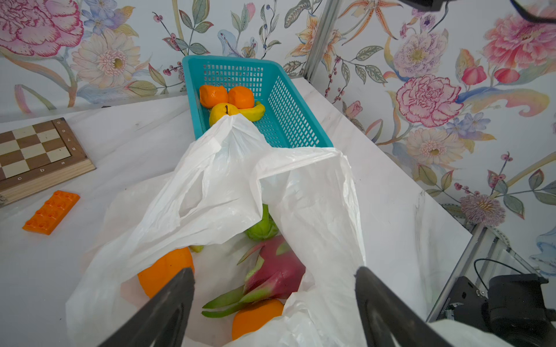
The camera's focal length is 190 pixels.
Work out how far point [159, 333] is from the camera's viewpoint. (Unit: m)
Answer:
0.069 meters.
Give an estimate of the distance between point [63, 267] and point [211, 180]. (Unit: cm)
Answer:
25.2 centimeters.
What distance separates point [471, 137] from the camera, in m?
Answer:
0.499 meters.
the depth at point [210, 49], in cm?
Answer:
57.2 centimeters.
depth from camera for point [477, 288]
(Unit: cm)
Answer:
40.2 centimeters.
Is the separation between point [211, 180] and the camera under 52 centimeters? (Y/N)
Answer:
Y.
